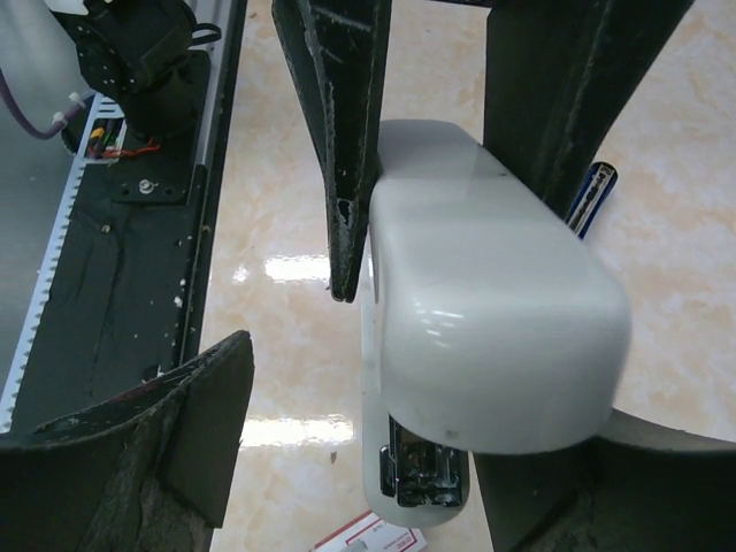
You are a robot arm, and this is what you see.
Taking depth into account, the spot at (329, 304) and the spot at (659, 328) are twenty-nine centimetres apart.
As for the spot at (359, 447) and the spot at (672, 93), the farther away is the spot at (672, 93).
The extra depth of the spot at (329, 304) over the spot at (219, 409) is twenty-eight centimetres.
